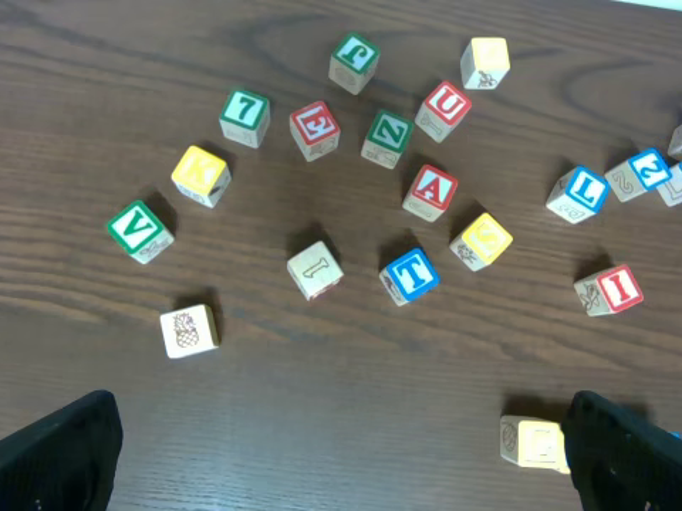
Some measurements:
Relative to the camera, the point at x=118, y=402 sits at a depth of 12.8 inches.
Relative to the camera, the point at x=618, y=243 sits at a depth of 15.4 inches.
Relative to the camera, the point at x=162, y=474 sits at a depth of 12.5 inches.
Relative to the camera, the point at x=345, y=400 sits at a depth of 13.4 inches.
Relative to the camera, the point at x=104, y=452 sits at a depth of 3.5 inches.
Relative to the camera, the point at x=273, y=312 sits at a depth of 13.7 inches.
The Euclidean distance from the point at x=162, y=474 to the point at x=127, y=229 measures 6.8 inches.
